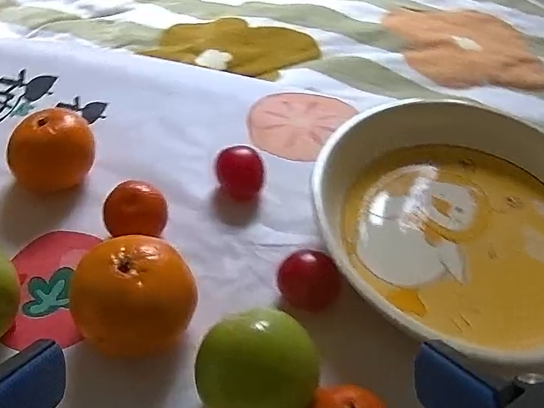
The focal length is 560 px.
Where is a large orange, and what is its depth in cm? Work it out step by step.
Location: (132, 295)
Edge pixels: (70, 295), (197, 295)
Size in the image = 197 - 70 = 127 px
Actual size ≈ 6.0 cm
Distance = focal length * actual size / size in the image = 560 * 6.0 / 127 = 26.5 cm
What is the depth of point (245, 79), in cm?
43.3
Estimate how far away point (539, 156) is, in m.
0.337
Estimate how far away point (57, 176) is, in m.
0.332
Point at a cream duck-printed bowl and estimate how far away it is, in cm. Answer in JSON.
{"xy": [454, 215], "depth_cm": 32.3}
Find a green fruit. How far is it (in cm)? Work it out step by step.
Location: (256, 359)
Edge pixels: (195, 371), (319, 371)
Size in the image = 319 - 195 = 124 px
Actual size ≈ 5.3 cm
Distance = focal length * actual size / size in the image = 560 * 5.3 / 124 = 23.9 cm
